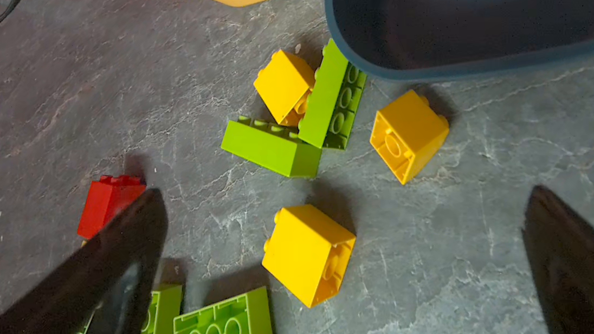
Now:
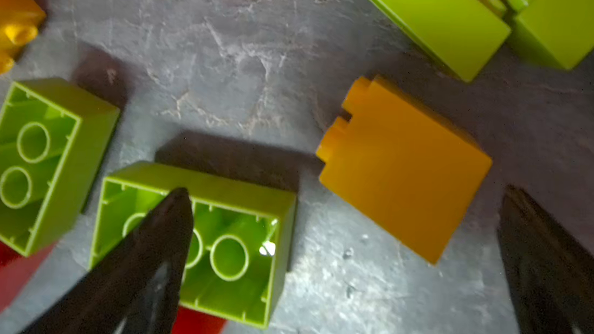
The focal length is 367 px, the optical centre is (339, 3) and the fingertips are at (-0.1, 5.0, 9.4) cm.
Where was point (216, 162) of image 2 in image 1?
[230, 291]
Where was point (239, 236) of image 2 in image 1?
[236, 318]
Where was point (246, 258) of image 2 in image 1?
[240, 330]
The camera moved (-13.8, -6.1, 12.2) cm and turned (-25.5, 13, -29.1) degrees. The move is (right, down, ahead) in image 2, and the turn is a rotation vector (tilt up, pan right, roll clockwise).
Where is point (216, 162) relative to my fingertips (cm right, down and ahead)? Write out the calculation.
In image 1: (230, 291)
Lens distortion: small, but non-square pixels can throw off triangulation
Depth ≈ 14.3 cm
Right of the camera ≈ -4.8 cm
Down from the camera ≈ 5.8 cm
From the fingertips = (right, down, depth) − fingertips = (-4.8, 5.8, 14.3) − (-0.1, 5.0, 9.4) = (-4.7, 0.8, 4.9) cm
Would closing now pinch that exact spot? no
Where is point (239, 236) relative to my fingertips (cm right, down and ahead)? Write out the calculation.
In image 1: (236, 318)
Lens distortion: small
Without the rotation = (236, 318) rotated by (25.5, -13, 29.1) degrees = (77, 33)
Parallax in y = 33 − 236 = -203 px
Pixels from centre = 33 − 3 = 30 px
Depth = (focal length × move down − pixels from centre × move ahead) / parallax = (367 × (-6.1) − 30 × 12.2) / (-203) = (-2238.7 − 366) / (-203) = -2604.7 / (-203) = 12.8 cm
Right of the camera ≈ -3.5 cm
Down from the camera ≈ 7.6 cm
From the fingertips = (right, down, depth) − fingertips = (-3.5, 7.6, 12.8) − (-0.1, 5.0, 9.4) = (-3.4, 2.6, 3.4) cm
Would closing now pinch that exact spot? no
